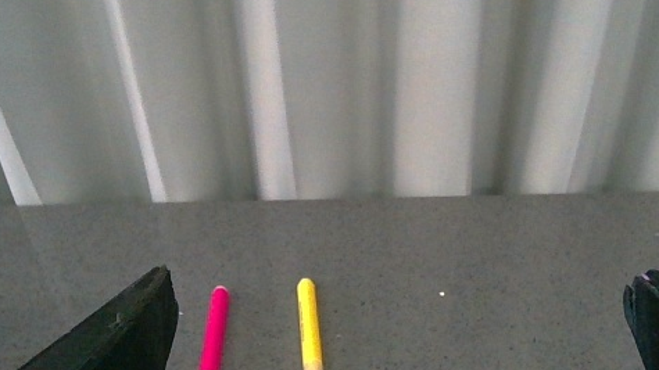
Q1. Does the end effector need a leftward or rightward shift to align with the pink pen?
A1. Left.

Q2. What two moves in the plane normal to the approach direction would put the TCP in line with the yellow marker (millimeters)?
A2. Left: 38 millimeters, down: 288 millimeters.

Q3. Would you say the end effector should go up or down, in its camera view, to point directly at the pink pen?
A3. Down.

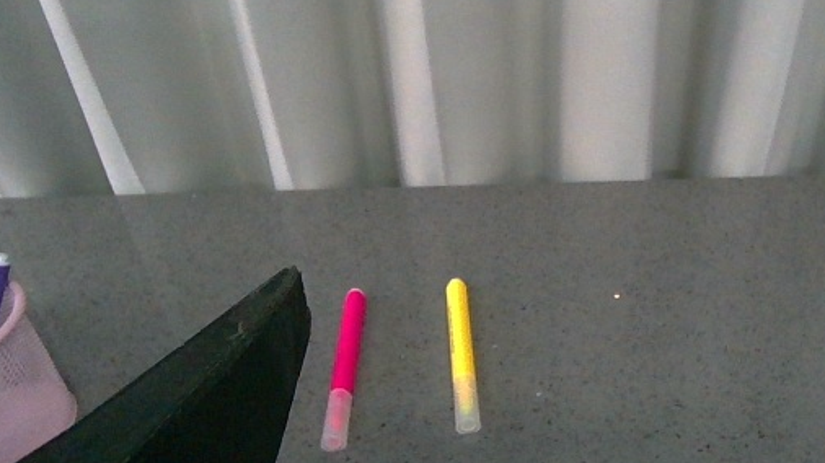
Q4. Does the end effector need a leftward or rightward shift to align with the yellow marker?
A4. Left.

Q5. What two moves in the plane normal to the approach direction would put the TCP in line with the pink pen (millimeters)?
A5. Left: 124 millimeters, down: 285 millimeters.

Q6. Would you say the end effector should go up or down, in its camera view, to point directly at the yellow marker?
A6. Down.

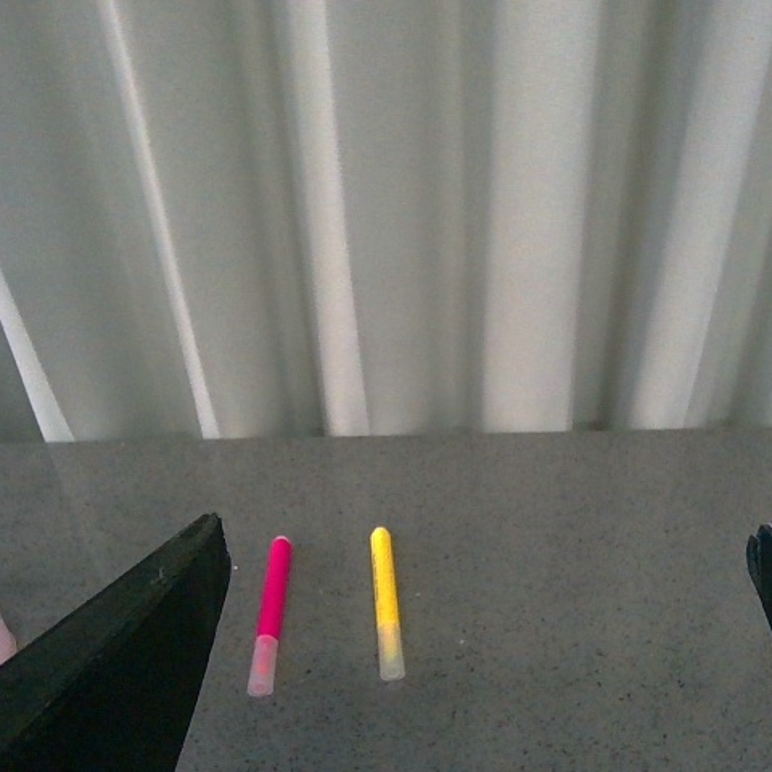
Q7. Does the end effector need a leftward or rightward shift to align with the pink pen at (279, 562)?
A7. Left.

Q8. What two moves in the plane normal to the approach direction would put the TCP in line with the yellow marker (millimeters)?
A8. Left: 38 millimeters, down: 285 millimeters.

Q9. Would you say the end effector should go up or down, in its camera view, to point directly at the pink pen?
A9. Down.

